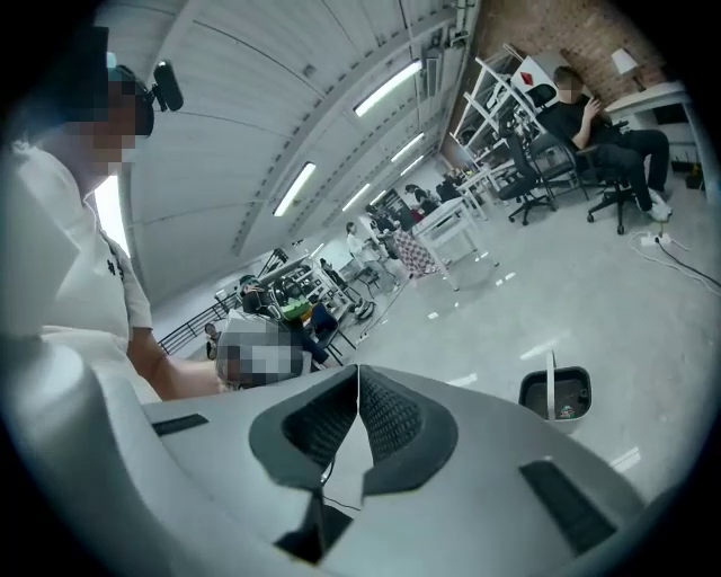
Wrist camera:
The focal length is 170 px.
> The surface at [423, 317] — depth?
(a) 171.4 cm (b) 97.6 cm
(a)
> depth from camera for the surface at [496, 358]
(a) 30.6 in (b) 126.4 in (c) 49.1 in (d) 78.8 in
(a)
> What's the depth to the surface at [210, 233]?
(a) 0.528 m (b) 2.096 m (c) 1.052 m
(b)
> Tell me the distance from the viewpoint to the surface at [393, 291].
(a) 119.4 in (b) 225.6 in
(a)
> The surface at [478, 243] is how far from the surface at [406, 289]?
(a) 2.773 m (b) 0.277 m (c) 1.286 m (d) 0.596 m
(c)
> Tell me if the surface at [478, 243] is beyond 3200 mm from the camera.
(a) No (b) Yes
(a)
